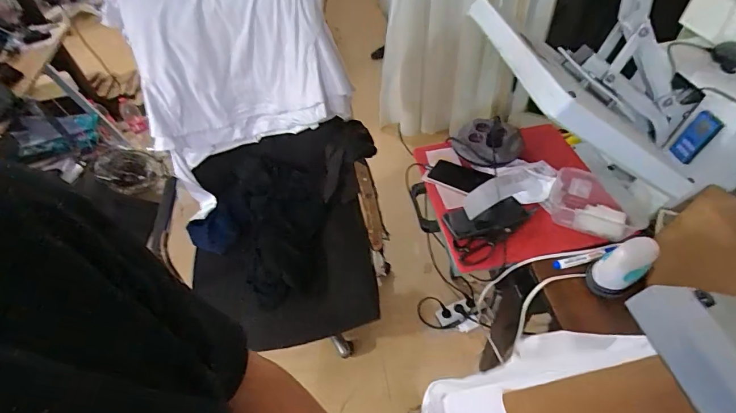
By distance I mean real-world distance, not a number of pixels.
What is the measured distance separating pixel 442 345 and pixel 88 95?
2.462 meters

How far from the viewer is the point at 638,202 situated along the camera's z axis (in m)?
0.868

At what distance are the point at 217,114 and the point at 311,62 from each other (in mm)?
350

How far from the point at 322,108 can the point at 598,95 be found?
0.724 meters

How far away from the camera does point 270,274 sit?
131.1 centimetres

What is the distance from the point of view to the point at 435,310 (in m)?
1.528

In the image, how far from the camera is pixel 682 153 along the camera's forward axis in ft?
2.623

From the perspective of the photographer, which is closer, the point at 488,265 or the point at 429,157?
the point at 488,265

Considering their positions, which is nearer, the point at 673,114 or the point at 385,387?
the point at 673,114

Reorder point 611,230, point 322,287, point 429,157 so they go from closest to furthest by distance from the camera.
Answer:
point 611,230, point 429,157, point 322,287

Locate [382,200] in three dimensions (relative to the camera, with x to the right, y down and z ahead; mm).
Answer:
(72, -30, 1956)

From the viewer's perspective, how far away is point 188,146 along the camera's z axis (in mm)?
1241

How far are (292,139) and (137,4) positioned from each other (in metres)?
0.536

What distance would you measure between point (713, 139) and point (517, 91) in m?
1.426

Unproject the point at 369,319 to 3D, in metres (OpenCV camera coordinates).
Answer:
(0.004, 0.337, 1.171)

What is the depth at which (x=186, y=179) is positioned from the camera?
4.306ft

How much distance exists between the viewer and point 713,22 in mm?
871

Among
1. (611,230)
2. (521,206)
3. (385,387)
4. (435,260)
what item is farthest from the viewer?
(435,260)

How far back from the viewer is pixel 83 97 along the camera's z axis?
228.0 cm

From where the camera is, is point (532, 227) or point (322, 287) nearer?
point (532, 227)

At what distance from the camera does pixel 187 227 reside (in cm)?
134.8

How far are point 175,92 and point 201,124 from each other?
12.3 centimetres

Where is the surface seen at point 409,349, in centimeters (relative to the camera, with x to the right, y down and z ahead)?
(15.3, 53.1, 146.6)
